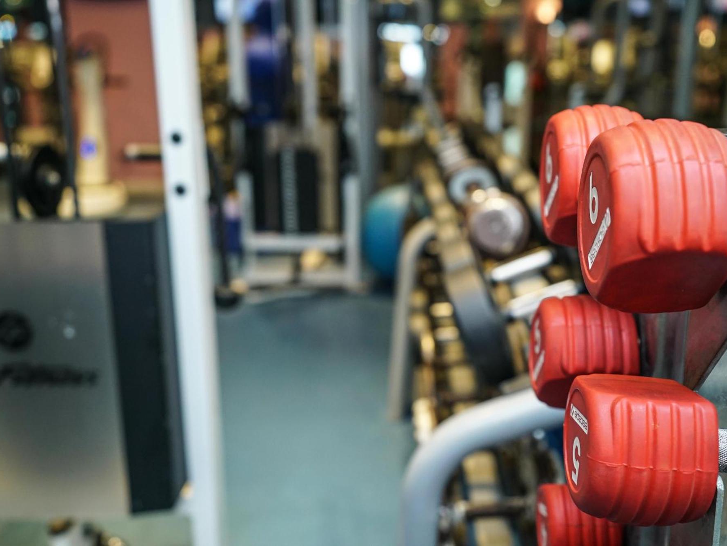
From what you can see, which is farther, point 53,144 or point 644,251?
point 53,144

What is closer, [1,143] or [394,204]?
[1,143]

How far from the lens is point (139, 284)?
1.54m

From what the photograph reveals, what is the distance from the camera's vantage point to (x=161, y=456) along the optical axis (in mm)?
1639

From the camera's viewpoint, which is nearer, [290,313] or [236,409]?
[236,409]

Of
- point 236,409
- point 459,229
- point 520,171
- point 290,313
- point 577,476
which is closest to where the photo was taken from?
point 577,476

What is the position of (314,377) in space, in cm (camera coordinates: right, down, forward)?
(-25, 54, 351)

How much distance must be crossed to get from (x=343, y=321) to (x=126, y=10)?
2.17m

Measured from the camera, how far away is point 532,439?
1.79 metres

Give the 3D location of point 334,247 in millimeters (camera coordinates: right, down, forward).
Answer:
(-212, -193, 5078)

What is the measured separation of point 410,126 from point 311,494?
493 cm

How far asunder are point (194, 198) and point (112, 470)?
0.69 meters

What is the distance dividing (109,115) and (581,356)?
345 cm

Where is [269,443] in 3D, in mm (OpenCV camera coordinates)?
(-392, 712, 2855)

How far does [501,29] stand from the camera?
778cm

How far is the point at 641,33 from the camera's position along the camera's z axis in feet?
22.0

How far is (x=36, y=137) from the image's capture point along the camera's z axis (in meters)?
4.28

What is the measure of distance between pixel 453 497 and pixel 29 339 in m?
1.26

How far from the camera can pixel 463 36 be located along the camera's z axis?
876 cm

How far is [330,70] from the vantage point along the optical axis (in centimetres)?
643

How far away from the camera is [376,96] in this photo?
546 cm

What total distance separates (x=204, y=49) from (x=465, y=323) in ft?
20.2

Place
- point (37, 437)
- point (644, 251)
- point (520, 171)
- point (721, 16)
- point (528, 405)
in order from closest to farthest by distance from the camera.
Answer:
1. point (644, 251)
2. point (528, 405)
3. point (37, 437)
4. point (520, 171)
5. point (721, 16)
